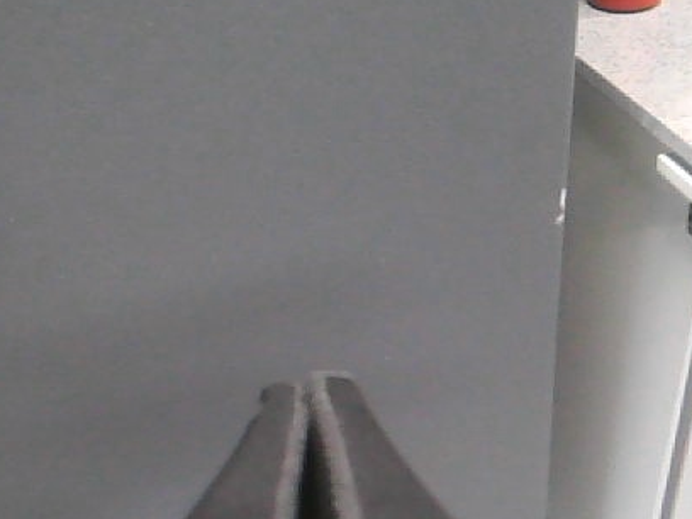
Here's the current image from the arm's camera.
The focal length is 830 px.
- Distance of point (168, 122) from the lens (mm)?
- About 427 mm
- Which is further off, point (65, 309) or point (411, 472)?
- Point (65, 309)
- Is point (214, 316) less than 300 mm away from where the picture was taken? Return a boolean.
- False
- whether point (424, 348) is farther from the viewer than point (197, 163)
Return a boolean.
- True
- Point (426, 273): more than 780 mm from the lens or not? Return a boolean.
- False
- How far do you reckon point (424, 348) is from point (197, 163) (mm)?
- About 214 mm
